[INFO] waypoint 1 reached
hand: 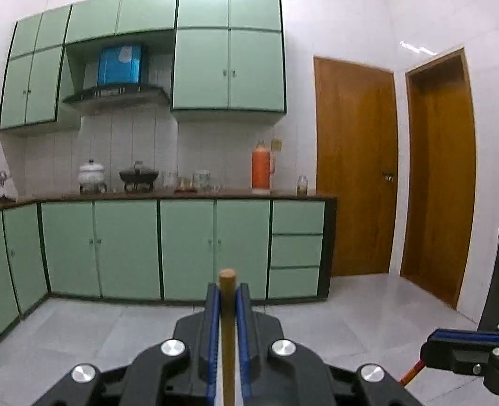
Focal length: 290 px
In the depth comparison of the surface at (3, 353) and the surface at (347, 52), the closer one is the surface at (3, 353).
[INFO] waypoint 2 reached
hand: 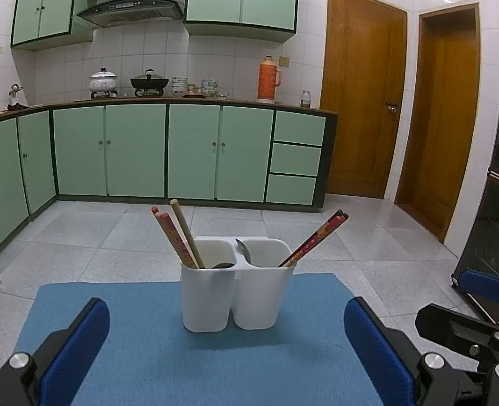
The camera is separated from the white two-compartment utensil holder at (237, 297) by 0.4 m.
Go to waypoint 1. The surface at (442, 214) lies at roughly 2.1 m from the camera.
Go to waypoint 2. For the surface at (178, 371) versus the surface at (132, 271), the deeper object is the surface at (132, 271).
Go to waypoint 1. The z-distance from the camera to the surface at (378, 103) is 2.5 m.
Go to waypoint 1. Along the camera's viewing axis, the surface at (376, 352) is 1.3 m out.
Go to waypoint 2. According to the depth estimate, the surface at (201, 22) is 1.7 m from the camera.
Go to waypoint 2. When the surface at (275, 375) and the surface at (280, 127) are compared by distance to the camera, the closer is the surface at (275, 375).
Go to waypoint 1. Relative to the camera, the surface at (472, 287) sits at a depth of 1.6 m.
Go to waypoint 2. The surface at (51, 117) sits 1.7 m from the camera.
